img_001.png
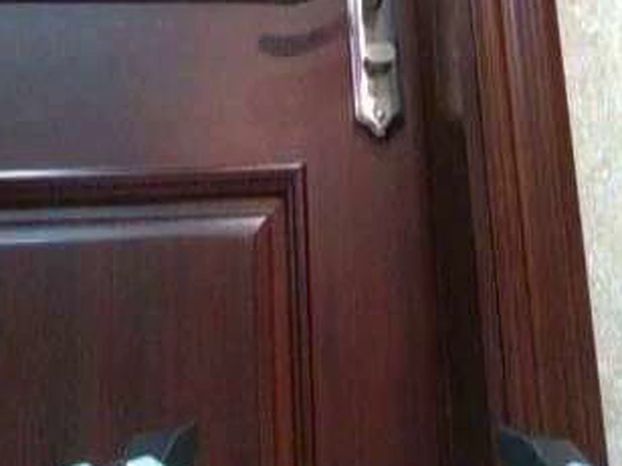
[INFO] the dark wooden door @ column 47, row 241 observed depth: 21.4 inches
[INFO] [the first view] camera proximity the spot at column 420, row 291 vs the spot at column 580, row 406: The spot at column 580, row 406
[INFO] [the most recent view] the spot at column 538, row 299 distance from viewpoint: 18.1 inches
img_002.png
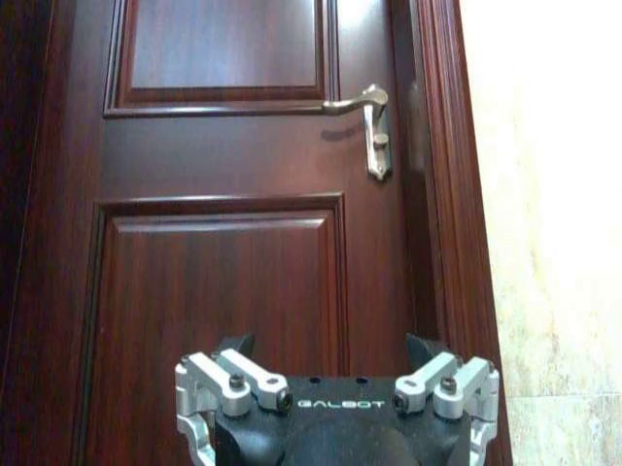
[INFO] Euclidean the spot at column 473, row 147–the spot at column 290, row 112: 12.4 inches
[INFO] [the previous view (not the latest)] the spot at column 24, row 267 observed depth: 21.2 inches
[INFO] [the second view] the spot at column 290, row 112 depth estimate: 23.4 inches
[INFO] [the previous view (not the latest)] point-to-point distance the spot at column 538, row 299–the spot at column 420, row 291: 4.8 inches
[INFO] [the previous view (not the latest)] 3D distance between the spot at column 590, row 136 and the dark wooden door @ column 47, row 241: 17.2 inches
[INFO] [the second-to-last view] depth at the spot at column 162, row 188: 22.0 inches
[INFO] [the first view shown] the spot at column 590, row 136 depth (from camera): 19.8 inches
